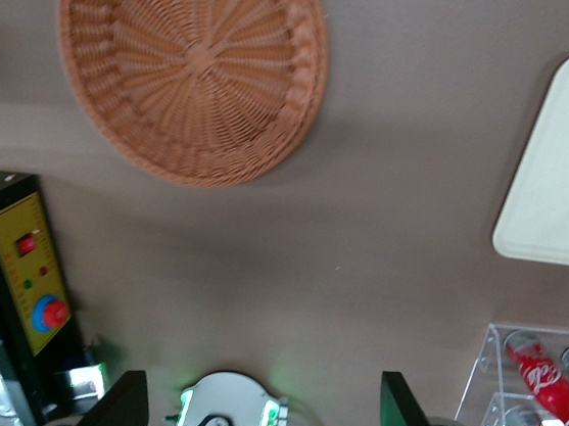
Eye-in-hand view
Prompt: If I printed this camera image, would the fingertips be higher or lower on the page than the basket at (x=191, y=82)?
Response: lower

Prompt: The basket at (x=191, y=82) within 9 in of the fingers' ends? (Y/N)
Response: N

